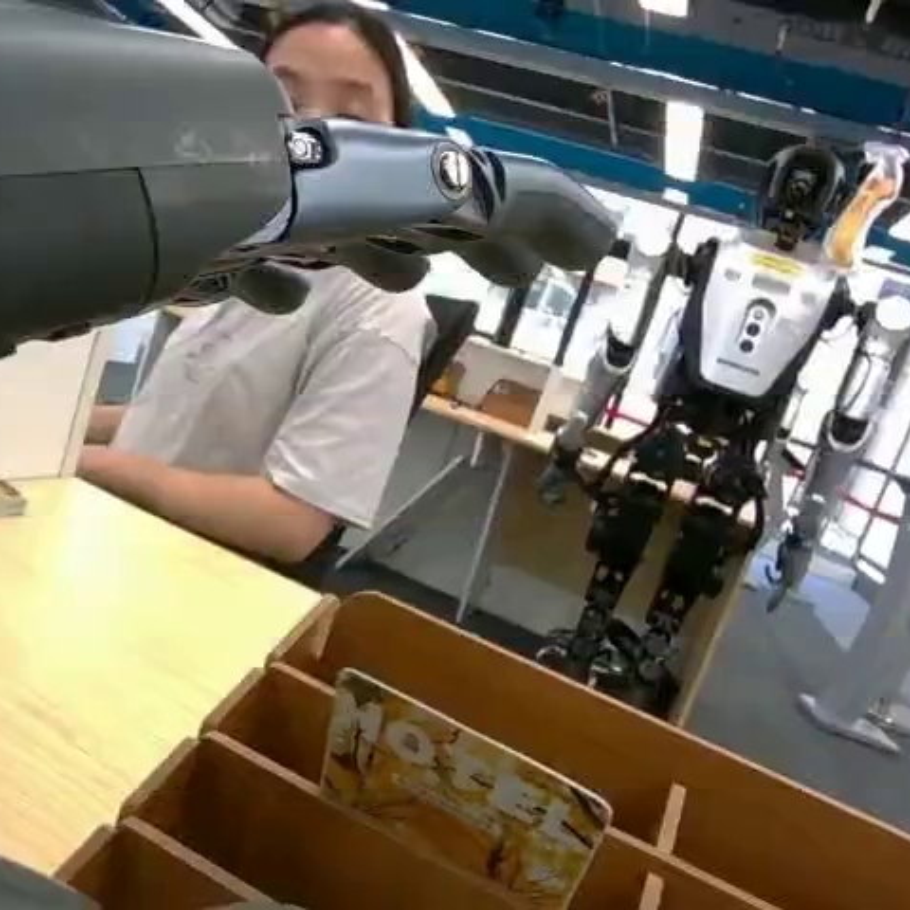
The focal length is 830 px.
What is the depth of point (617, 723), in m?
0.172
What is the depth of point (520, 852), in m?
0.133
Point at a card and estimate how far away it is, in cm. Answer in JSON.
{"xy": [467, 793], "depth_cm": 13.2}
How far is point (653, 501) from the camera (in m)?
1.993
